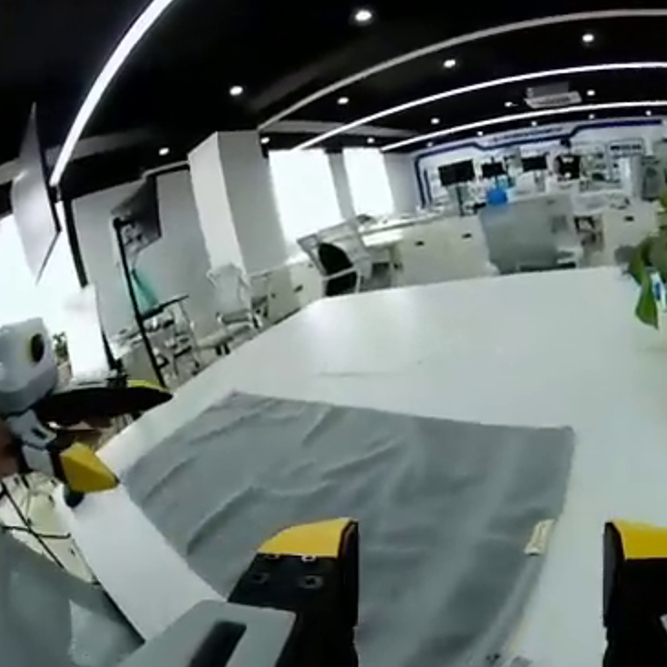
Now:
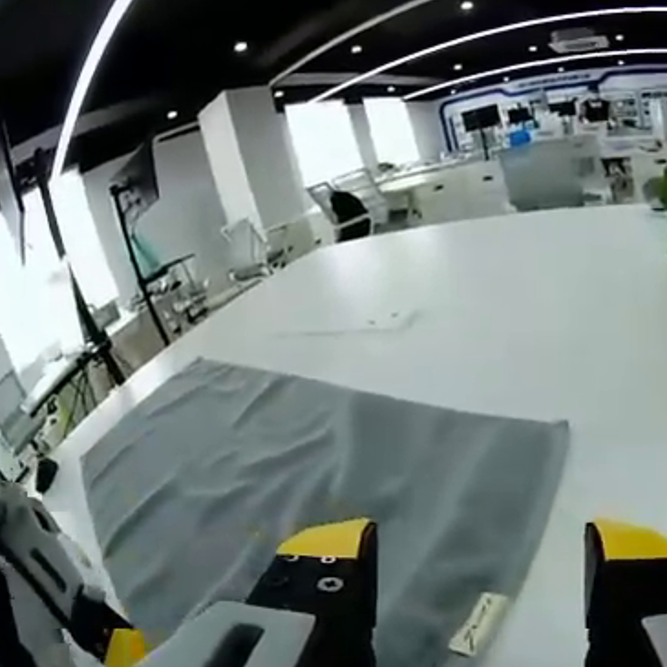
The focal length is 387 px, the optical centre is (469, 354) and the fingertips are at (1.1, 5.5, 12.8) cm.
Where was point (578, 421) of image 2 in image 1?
[579, 427]
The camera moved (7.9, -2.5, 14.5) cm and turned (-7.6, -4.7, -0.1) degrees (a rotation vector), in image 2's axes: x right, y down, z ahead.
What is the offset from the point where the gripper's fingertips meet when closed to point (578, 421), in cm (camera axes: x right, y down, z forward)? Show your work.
Same point in image 1: (579, 427)
Lens distortion: small
Corrected for the turn = (579, 427) rotated by (7.6, 4.7, 0.1) degrees = (612, 376)
Parallax in y = 376 - 421 = -45 px
Pixels from centre = 376 - 354 = 22 px
Depth = (focal length · move down - pixels from centre · move ahead) / parallax = (387 · (-2.5) - 22 · 14.5) / (-45) = (-967.5 - 319) / (-45) = -1286.5 / (-45) = 28.6 cm
Right of the camera ≈ 8.4 cm
Down from the camera ≈ 5.1 cm
From the fingertips = (right, down, depth) - fingertips = (8.4, 5.1, 28.6) - (1.1, 5.5, 12.8) = (7.3, -0.4, 15.8) cm
Between the fingers? no
